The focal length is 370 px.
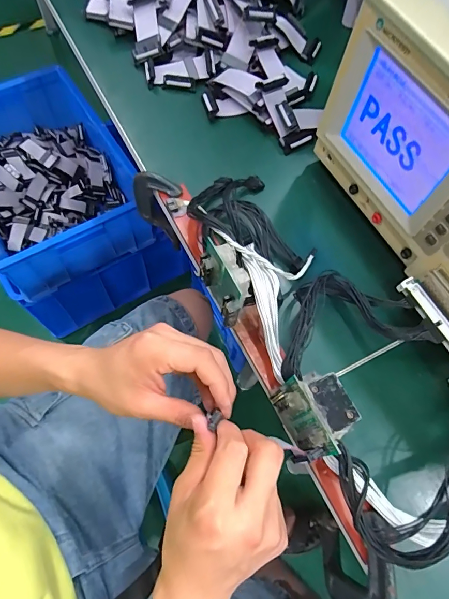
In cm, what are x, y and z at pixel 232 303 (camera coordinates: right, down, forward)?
(0.7, 0.4, 32.3)

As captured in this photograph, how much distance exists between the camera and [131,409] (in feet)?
0.972

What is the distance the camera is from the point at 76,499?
1.345 ft

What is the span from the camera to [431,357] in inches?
15.06

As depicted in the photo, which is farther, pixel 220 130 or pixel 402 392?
pixel 220 130

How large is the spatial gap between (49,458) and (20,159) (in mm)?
740

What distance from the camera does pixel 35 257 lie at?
74.4cm

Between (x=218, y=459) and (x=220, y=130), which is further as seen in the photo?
(x=220, y=130)

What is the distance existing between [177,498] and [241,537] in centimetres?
5.8

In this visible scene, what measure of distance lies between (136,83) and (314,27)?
28.1 cm

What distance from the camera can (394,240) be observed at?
40.6cm

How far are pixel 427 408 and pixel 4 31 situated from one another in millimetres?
2342

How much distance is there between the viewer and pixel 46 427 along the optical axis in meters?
0.445

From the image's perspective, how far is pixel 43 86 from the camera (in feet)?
3.108

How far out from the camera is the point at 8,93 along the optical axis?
0.927 metres

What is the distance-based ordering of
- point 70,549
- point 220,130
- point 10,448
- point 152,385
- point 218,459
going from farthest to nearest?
1. point 220,130
2. point 10,448
3. point 70,549
4. point 152,385
5. point 218,459

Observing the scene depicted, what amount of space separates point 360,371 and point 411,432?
7.1cm

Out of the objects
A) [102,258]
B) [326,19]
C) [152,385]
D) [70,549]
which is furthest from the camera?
[102,258]

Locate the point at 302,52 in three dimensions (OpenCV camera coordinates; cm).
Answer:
(10.9, -34.7, 55.3)

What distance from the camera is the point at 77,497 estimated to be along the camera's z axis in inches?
16.24

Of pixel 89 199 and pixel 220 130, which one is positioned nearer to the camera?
pixel 220 130

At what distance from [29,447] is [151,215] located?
319mm

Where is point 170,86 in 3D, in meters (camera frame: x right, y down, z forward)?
(-0.071, -0.280, 0.511)
